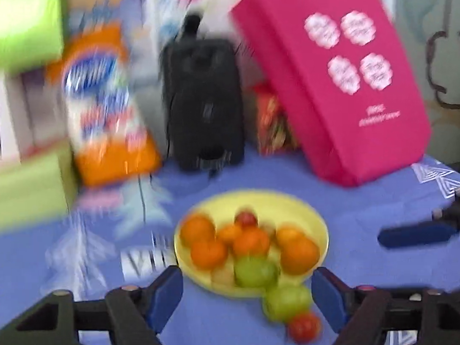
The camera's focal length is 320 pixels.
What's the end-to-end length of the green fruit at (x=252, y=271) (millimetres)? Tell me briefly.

That's around 45 millimeters.

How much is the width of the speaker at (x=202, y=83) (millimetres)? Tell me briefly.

127 millimeters, roughly.

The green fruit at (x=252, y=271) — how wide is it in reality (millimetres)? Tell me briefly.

Something like 31 millimeters.

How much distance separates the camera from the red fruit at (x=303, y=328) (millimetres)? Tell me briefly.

Close to 243 millimeters.

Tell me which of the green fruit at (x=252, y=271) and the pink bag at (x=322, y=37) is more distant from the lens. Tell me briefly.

The pink bag, by depth.

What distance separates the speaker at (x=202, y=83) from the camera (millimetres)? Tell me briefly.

It's 470 millimeters away.

